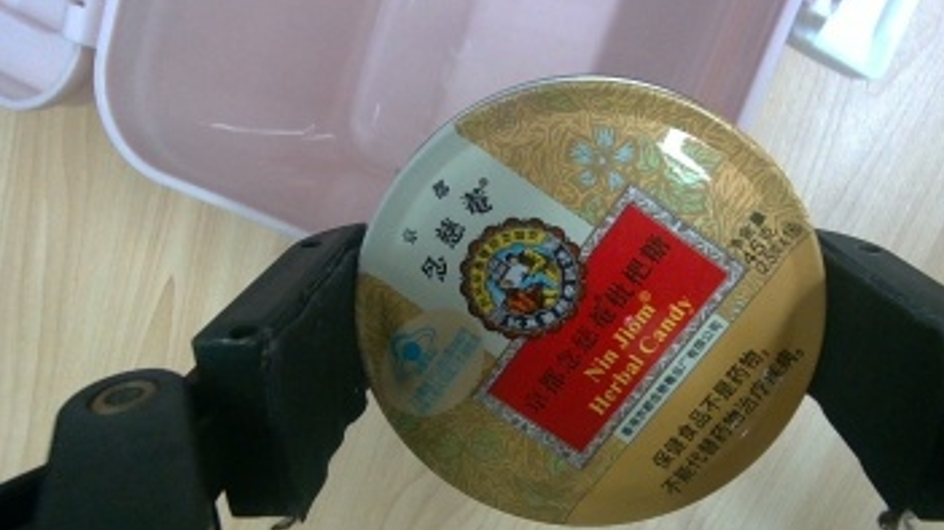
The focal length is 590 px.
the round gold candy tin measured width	7cm
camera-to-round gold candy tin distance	8cm
